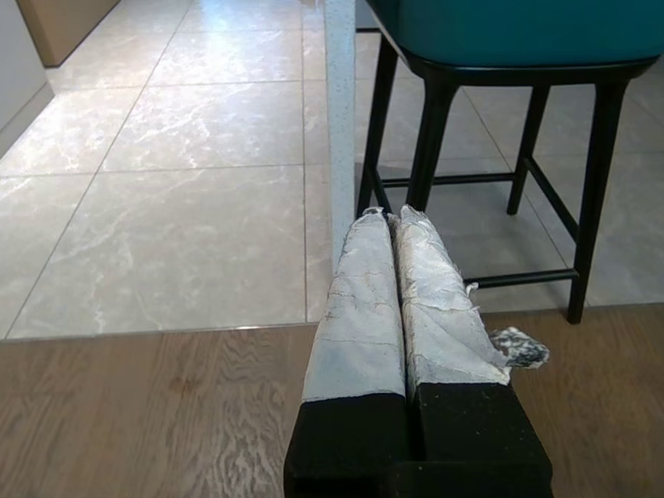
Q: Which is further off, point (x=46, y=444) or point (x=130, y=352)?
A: Probably point (x=130, y=352).
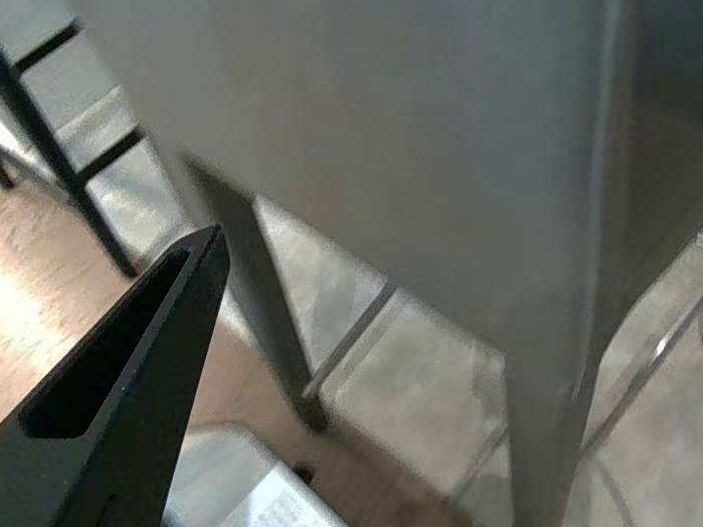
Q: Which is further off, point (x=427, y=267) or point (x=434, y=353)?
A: Probably point (x=434, y=353).
